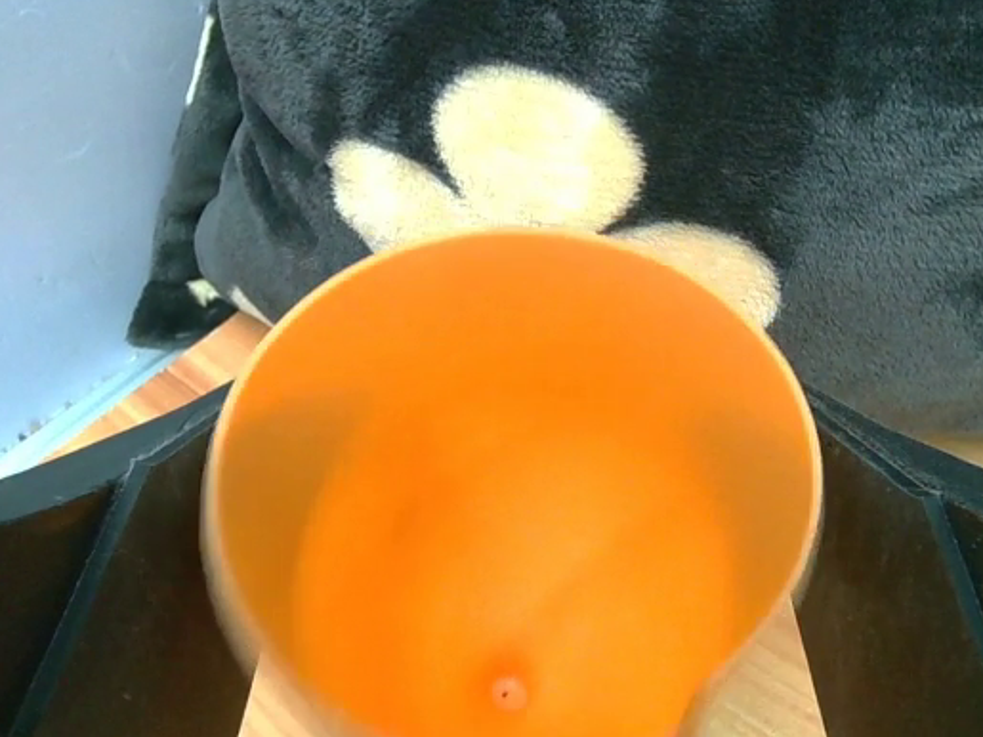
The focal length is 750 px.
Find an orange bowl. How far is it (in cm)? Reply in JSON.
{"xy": [512, 480], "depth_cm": 12.9}
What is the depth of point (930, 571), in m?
0.083
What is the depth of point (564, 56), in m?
0.163
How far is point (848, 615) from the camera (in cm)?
10.5
